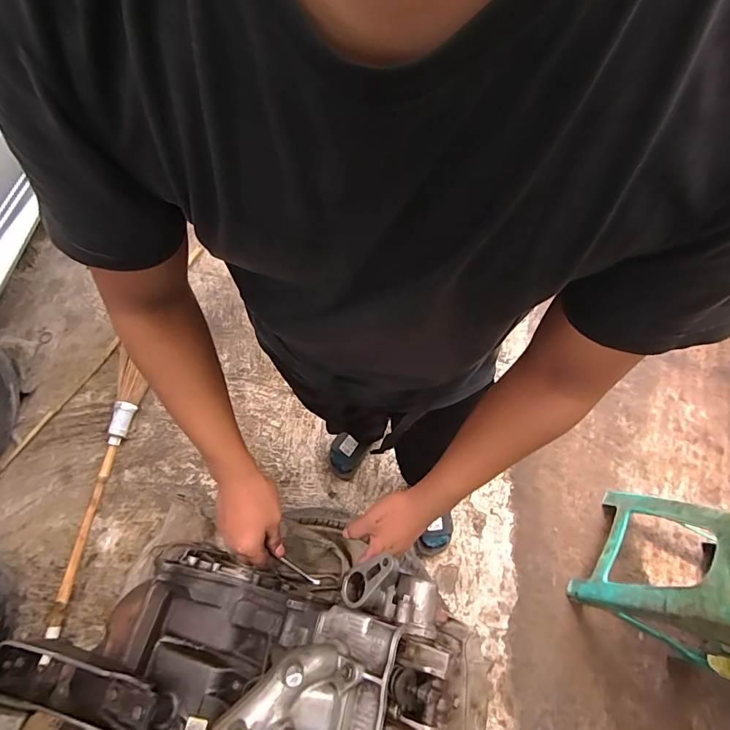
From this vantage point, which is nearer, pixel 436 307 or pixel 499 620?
pixel 436 307

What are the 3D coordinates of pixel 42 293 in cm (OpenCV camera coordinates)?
(-113.0, -24.9, 146.6)

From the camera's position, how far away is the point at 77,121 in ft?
0.677

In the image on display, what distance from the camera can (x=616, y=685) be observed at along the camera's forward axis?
1.059 meters

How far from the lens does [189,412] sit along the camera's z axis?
1.393ft

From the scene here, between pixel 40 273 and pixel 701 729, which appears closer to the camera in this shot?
pixel 701 729

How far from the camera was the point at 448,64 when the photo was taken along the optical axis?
0.512 feet

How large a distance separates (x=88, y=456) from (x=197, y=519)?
0.837 m

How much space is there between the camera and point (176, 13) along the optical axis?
16.9 centimetres

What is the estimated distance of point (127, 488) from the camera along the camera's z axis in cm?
127.6

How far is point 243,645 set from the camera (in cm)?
49.8

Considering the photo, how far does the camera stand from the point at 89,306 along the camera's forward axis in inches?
58.51

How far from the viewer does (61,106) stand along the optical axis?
0.200 m

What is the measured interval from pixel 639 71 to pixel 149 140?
0.706 feet

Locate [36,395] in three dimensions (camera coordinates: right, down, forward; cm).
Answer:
(-105.0, 9.7, 134.1)

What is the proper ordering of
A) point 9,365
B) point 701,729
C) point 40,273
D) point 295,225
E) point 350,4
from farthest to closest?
1. point 40,273
2. point 9,365
3. point 701,729
4. point 295,225
5. point 350,4

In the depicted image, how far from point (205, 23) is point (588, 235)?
0.192m

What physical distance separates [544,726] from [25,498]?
1546 millimetres

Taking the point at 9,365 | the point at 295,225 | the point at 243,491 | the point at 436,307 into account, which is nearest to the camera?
the point at 295,225

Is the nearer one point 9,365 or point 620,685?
point 620,685

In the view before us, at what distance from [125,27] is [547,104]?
0.176m

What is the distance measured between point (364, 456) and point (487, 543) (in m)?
0.429

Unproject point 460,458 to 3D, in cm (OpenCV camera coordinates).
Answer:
(10.1, 9.9, 44.5)
